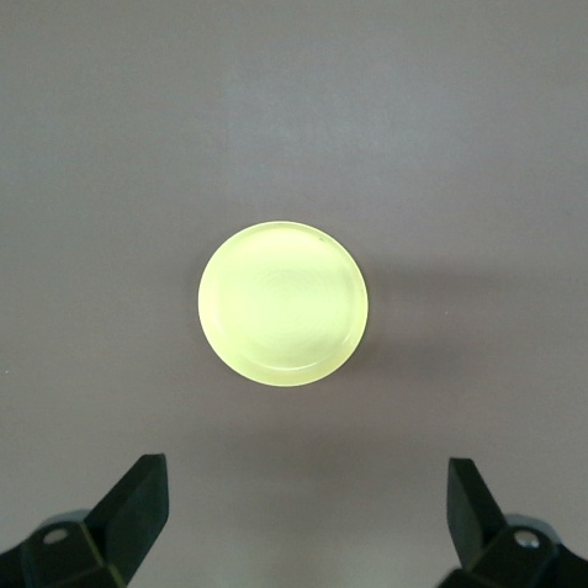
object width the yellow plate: 185 mm
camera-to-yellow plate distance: 535 mm
